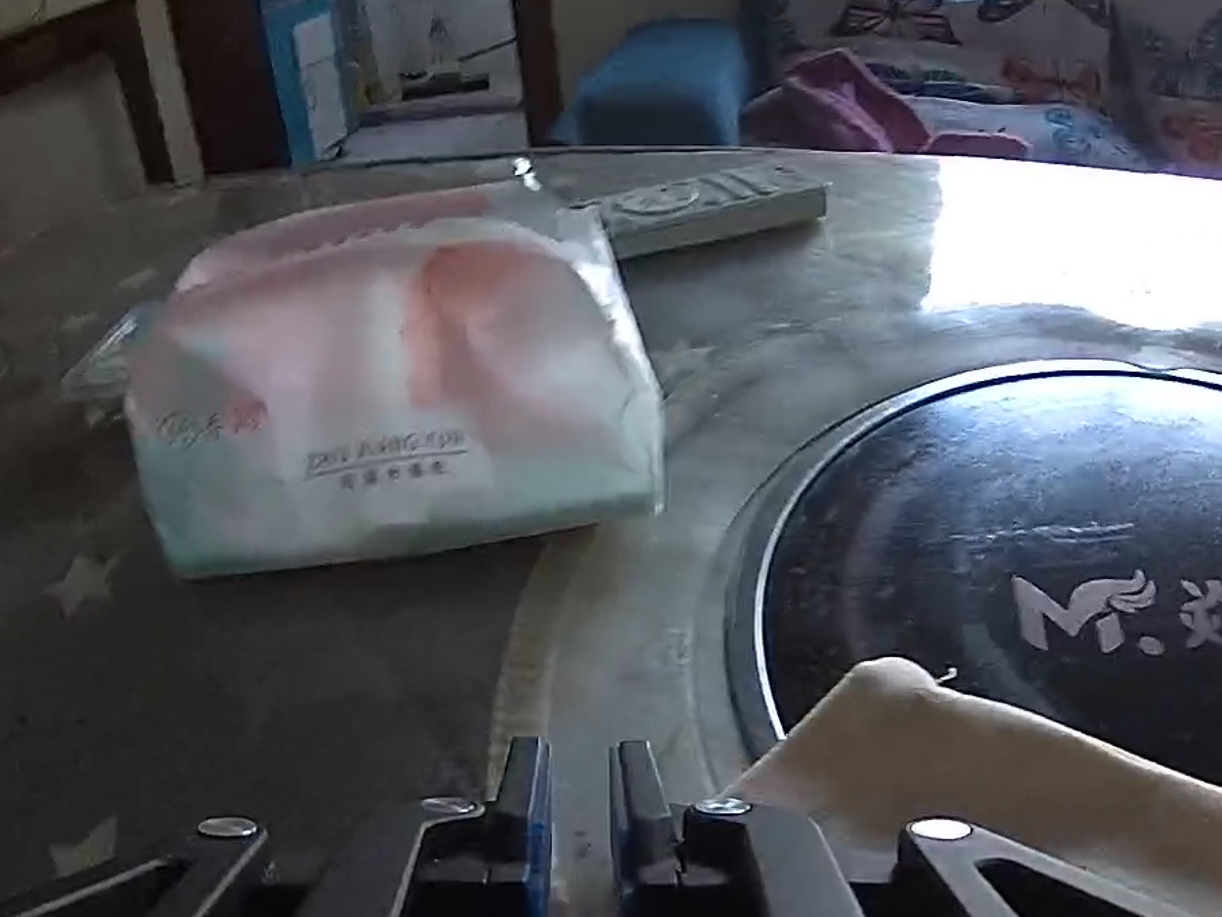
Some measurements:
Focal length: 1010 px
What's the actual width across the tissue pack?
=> 12.1 centimeters.
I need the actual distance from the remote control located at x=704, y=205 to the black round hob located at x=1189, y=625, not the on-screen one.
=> 25.2 centimeters.
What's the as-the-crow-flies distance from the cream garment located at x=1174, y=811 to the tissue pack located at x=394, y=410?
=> 17.9 centimeters.
